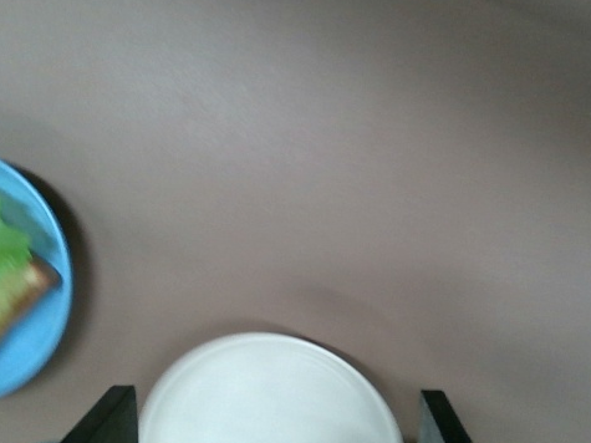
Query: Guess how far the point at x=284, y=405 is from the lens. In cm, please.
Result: 38.1
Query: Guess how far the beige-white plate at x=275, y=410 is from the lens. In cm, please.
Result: 38.2
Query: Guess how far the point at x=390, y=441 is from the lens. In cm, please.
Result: 36.7
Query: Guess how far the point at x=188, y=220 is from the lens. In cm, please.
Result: 39.0
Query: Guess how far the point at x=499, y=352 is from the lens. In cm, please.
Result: 36.3
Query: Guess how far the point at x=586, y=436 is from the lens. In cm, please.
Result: 35.6
